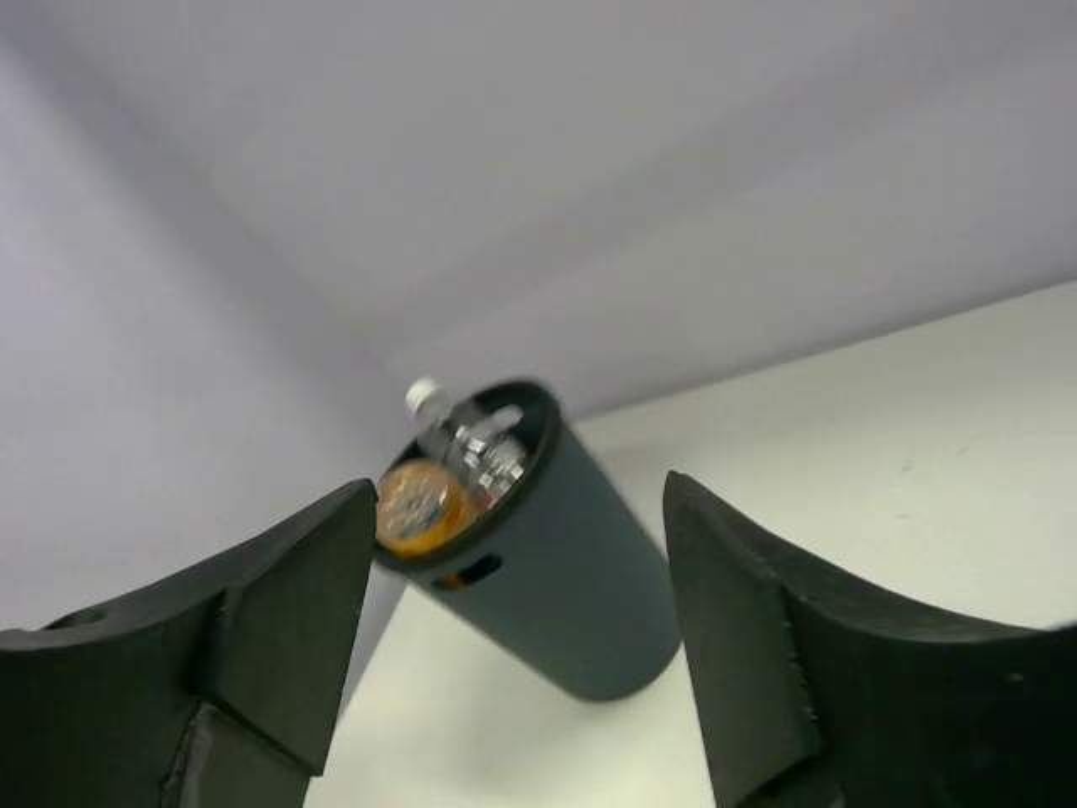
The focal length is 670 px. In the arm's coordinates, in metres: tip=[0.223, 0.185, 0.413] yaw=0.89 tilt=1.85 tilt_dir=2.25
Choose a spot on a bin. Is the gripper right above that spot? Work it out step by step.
Bin: at (562, 573)
Where the gripper would land: below the image
Gap right in the image ~ -0.138 m
Gap up in the image ~ 0.250 m
Image right, in the arm's axes = (cos(yaw), sin(yaw)) = (cos(0.89), sin(0.89)) = (0.629, 0.777)
Image up, in the arm's axes = (-sin(yaw), cos(yaw)) = (-0.777, 0.629)
Move = gap right * image right + gap up * image up = -0.138 * (0.629, 0.777) + 0.250 * (-0.777, 0.629) = (-0.281, 0.050) m
Goal = tip + move = (0.223, 0.185) + (-0.281, 0.050) = (-0.058, 0.235) m
Length of the move = sqrt((-0.281)**2 + 0.050**2) = 0.285 m
Lined up (within 0.02 m)? 0.285 >= 0.02, so no
